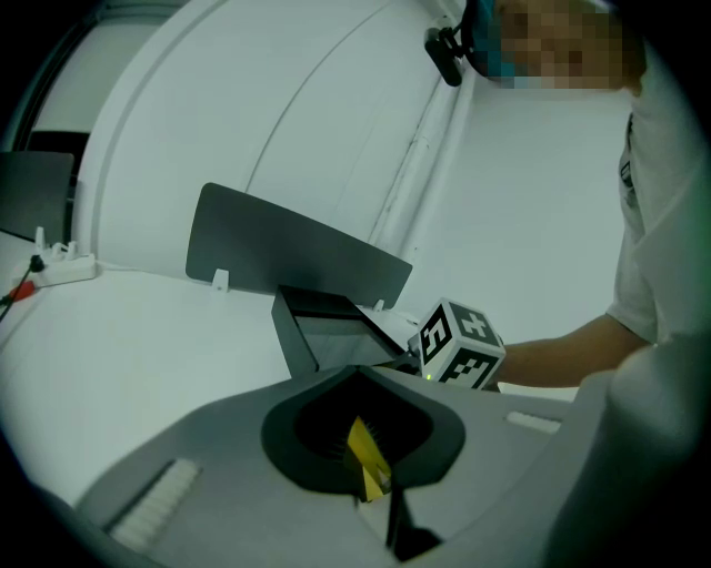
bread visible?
Nope
The dark partition at (292, 249) and point (271, 320): which of them is farther from the lens? Answer in a sentence.
Between the dark partition at (292, 249) and point (271, 320), the object deeper in the scene is the dark partition at (292, 249).
Work out how far point (321, 350) is from point (296, 133). Answer in a sentence.
The Euclidean distance from point (321, 350) to point (296, 133) measures 61.7 cm.
